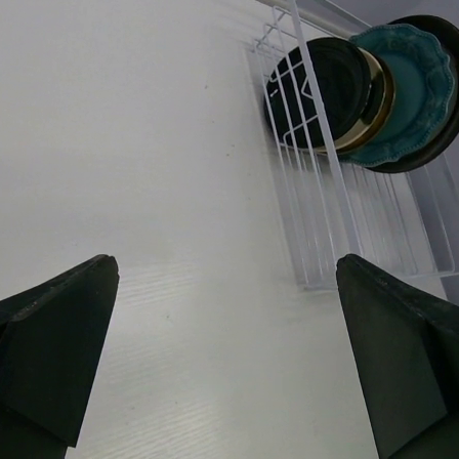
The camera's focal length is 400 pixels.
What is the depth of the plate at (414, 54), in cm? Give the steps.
Actual span ≈ 18.7 cm
Opposite edges: (395, 160), (405, 24)
Span in the image = √((405 − 395)² + (160 − 24)²) = 136 px
Distance = focal length × actual span ÷ span in the image = 400 × 18.7 ÷ 136 = 55.0 cm
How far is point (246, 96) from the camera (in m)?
0.556
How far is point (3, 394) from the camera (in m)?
0.081
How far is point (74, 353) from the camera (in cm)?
11.3
